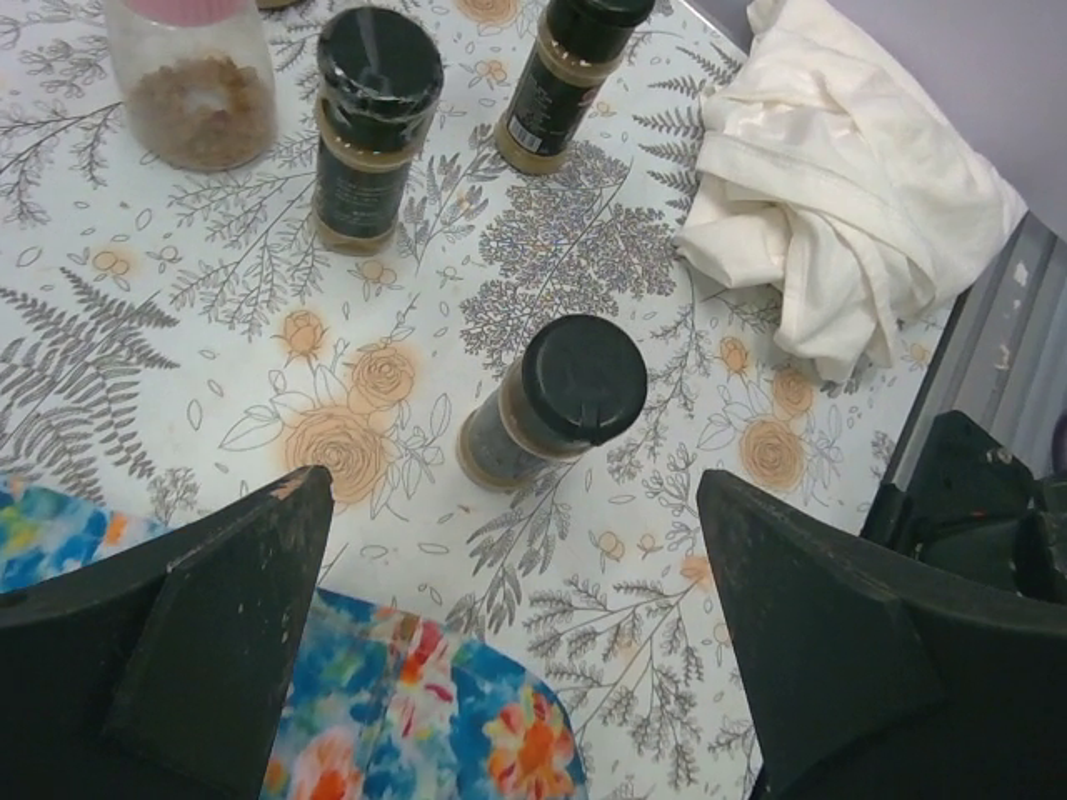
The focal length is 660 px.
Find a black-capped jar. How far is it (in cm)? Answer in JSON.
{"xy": [379, 62], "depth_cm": 20.8}
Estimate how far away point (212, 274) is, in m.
0.28
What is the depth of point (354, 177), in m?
0.24
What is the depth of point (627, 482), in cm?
31.1
